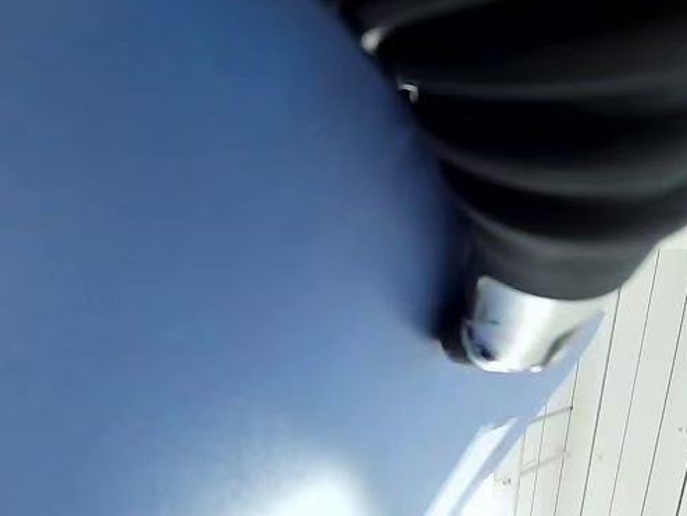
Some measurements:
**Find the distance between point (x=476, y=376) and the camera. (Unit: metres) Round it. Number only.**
0.11

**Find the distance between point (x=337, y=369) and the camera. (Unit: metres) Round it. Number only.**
0.08

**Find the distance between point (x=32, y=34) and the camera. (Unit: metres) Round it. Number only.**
0.03

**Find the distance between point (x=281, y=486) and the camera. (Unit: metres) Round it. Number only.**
0.08

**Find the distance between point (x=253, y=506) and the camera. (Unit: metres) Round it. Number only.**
0.07

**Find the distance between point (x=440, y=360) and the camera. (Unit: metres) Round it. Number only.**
0.10

